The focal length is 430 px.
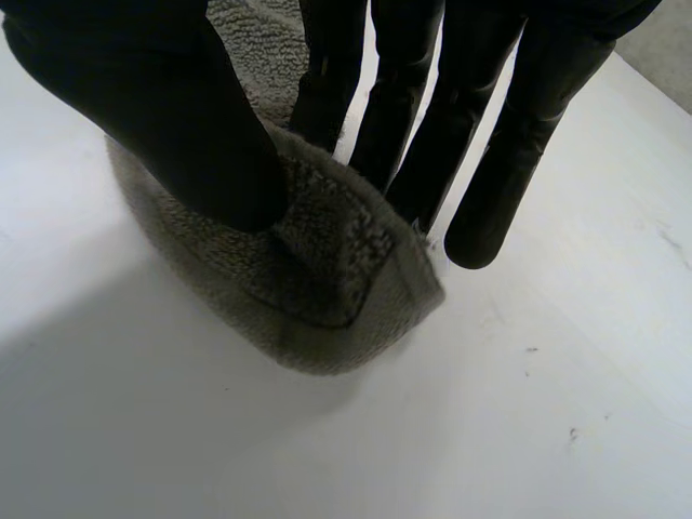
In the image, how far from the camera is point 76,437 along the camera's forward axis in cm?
10.0

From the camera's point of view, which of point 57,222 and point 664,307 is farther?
point 664,307

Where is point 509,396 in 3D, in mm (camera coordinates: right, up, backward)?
(64, -53, -161)

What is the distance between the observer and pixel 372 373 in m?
0.142

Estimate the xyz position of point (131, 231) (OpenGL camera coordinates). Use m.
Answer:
(-0.066, 0.008, -0.132)

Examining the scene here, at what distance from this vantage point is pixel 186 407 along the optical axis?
0.113 meters

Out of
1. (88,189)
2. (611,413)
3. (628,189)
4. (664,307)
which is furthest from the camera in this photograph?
(628,189)

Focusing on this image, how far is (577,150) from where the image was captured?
319mm

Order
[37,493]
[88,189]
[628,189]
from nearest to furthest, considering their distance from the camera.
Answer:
[37,493]
[88,189]
[628,189]

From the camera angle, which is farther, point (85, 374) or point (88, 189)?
point (88, 189)

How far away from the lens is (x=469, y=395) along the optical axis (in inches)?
6.05

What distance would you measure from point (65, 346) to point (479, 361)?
0.137 m

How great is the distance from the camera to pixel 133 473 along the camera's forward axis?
0.101m

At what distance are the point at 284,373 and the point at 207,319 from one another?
29mm

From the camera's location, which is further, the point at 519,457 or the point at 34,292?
the point at 519,457

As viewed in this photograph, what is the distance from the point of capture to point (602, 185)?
0.993 ft

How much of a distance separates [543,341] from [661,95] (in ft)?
1.788

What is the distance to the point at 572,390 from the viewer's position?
0.177 meters

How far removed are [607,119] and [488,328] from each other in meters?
0.323

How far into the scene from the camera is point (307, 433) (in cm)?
12.3

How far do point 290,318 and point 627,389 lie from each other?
0.162 metres

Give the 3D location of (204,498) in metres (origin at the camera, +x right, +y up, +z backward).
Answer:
(-0.034, -0.060, -0.104)
